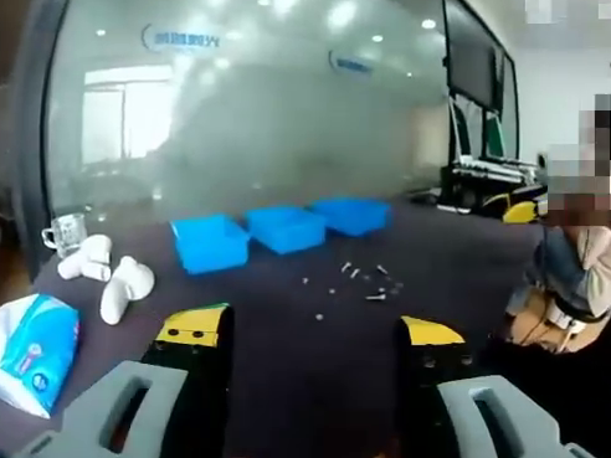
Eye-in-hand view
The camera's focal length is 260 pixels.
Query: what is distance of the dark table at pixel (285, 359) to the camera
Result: around 238 millimetres
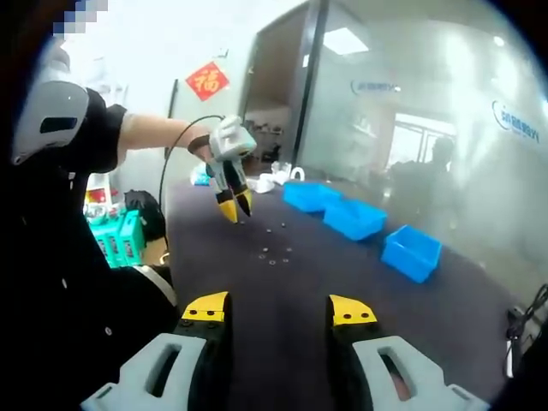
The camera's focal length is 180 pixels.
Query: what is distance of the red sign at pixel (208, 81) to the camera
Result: around 1299 millimetres
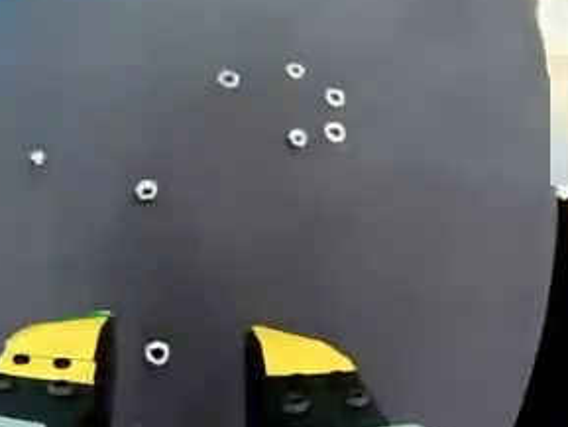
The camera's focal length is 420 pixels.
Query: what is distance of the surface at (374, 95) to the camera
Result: around 210 millimetres
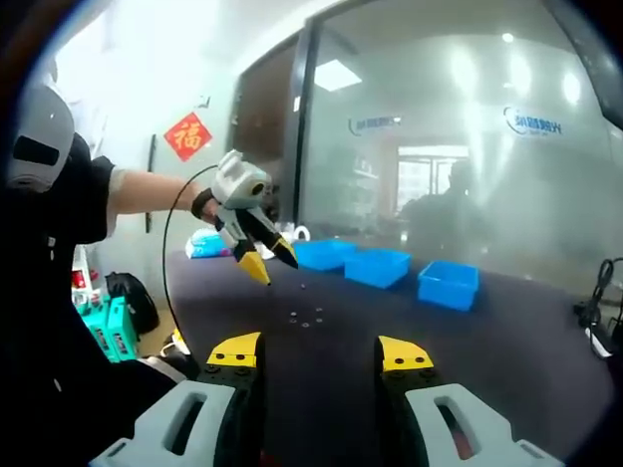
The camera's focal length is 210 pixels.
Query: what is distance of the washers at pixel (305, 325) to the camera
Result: around 280 millimetres
